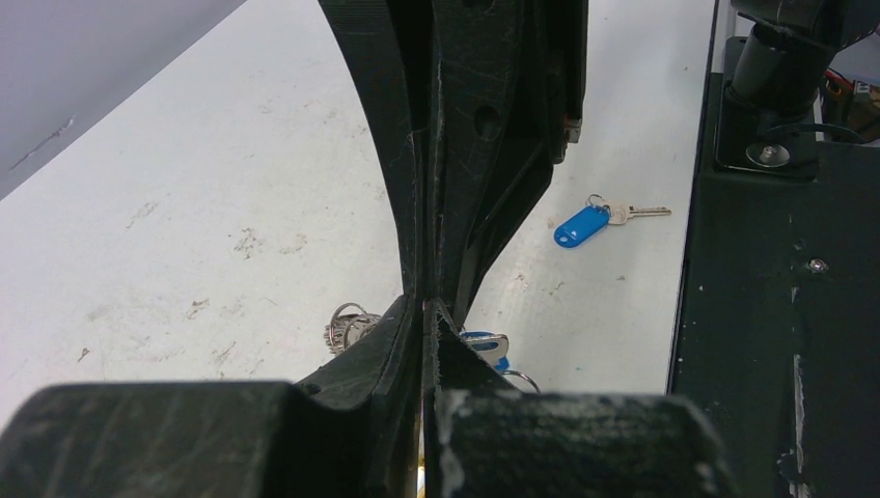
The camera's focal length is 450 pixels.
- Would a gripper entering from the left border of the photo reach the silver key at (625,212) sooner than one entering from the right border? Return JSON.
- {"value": "no"}
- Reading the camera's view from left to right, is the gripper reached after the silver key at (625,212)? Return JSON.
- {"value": "no"}
